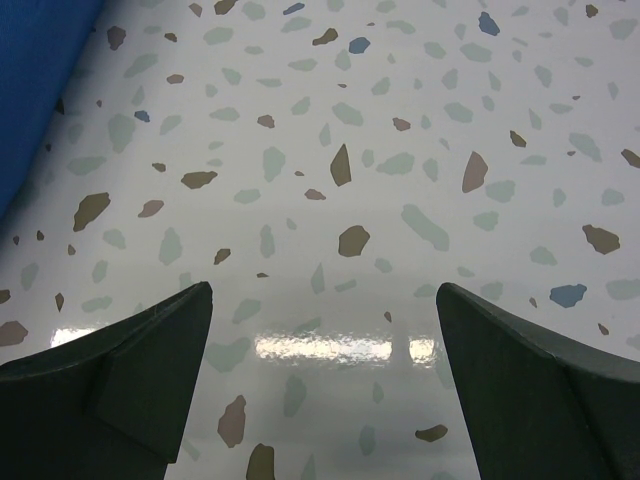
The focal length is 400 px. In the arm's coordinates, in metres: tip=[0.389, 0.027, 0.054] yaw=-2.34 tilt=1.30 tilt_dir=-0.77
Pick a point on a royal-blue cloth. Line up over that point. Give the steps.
Royal-blue cloth: at (43, 32)
Where the gripper would land: (325, 319)
Gap right in the image: about -0.140 m
Gap up in the image: about 0.130 m
Image right, in the arm's axes = (cos(yaw), sin(yaw)) = (cos(-2.34), sin(-2.34)) = (-0.696, -0.718)
Image up, in the arm's axes = (-sin(yaw), cos(yaw)) = (0.718, -0.696)
Move = gap right * image right + gap up * image up = -0.140 * (-0.696, -0.718) + 0.130 * (0.718, -0.696) = (0.191, 0.010) m
Goal = tip + move = (0.389, 0.027) + (0.191, 0.010) = (0.580, 0.037) m
Length of the move = sqrt(0.191^2 + 0.010^2) = 0.191 m
Lined up to begin with (within 0.02 m)? 0.191 >= 0.02, so no
